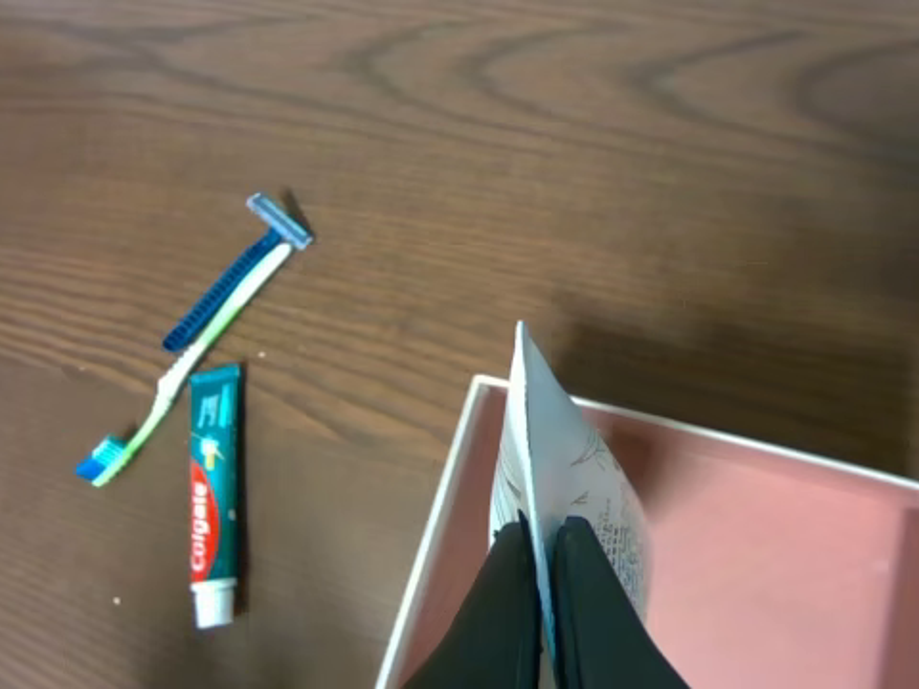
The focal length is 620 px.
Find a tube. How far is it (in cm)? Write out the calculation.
Location: (213, 383)
Edges: (211, 627), (216, 370)
Span in the image = sqrt((216 - 211)**2 + (627 - 370)**2) = 257 px
Physical span ~ 14.4 cm
Depth = focal length * physical span / span in the image = 620 * 14.4 / 257 = 34.7 cm
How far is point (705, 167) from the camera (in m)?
0.35
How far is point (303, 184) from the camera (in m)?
0.41
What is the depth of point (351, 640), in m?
0.33
